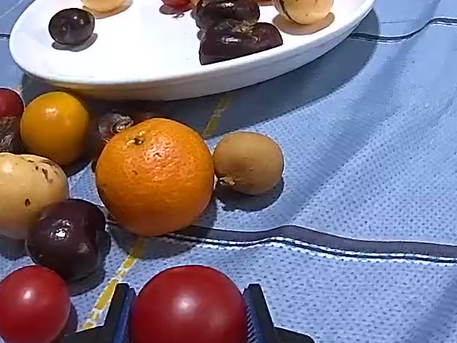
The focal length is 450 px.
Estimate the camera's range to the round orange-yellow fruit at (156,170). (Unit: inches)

6.3in.

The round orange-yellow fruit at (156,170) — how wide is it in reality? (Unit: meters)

0.045m.

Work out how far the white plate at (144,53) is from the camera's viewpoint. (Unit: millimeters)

278mm.

